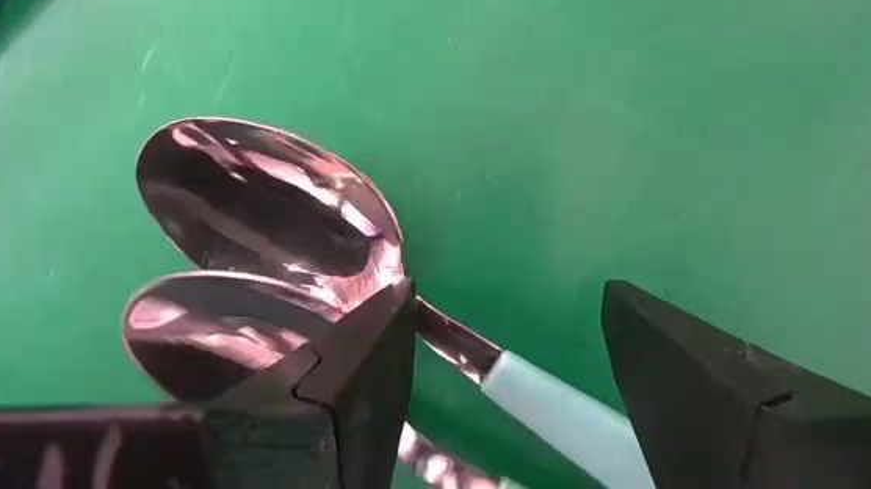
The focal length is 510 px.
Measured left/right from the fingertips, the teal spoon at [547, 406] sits 8 mm to the right.
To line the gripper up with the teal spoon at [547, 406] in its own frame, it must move 23 mm down.
